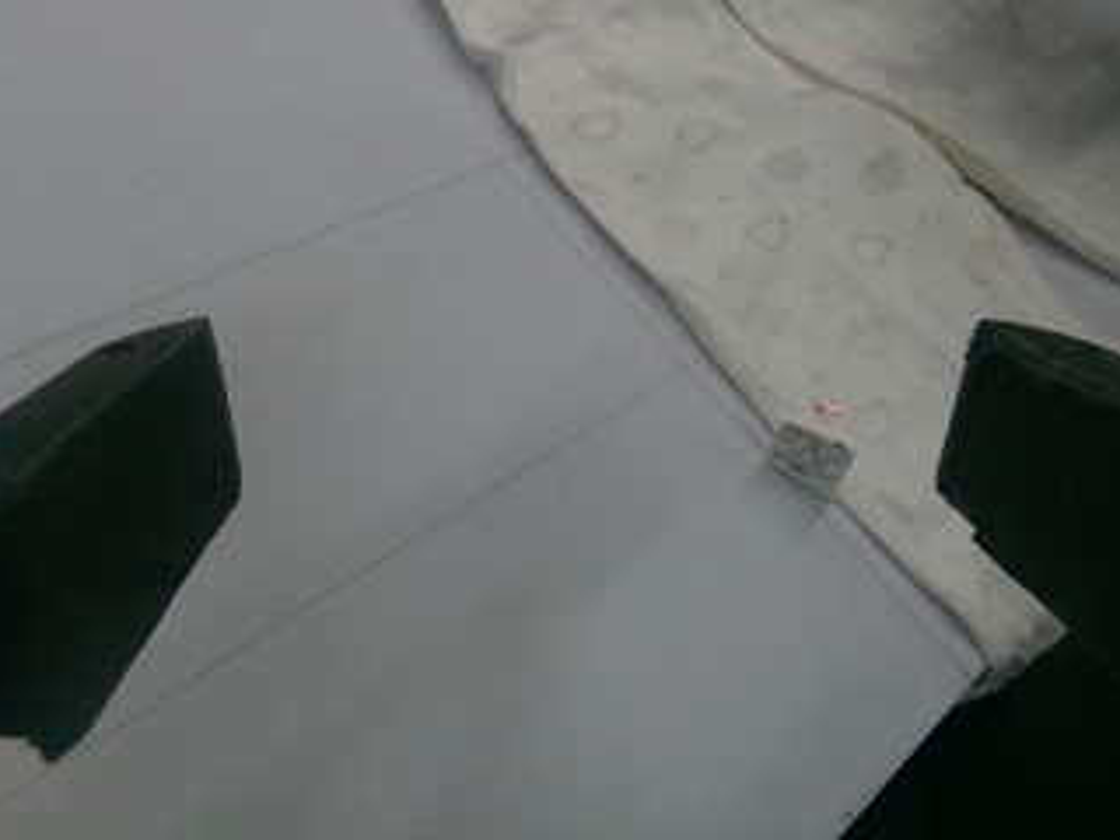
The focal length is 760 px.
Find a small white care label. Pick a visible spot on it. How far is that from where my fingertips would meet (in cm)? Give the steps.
Where the fingertips would meet: pixel (569, 387), depth ≈ 10.8 cm
Small white care label: pixel (817, 460), depth ≈ 19.4 cm
Forward = object depth - fingertip depth = 19.4 - 10.8 = 8.6 cm
Right of the fingertips ≈ 6.7 cm
Down from the fingertips ≈ 1.5 cm
Total distance = √(forward² + right² + down²) = √(8.6² + 6.7² + 1.5²) = 11.0 cm
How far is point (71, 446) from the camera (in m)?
0.064
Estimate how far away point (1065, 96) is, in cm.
31.0
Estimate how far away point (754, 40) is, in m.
0.298
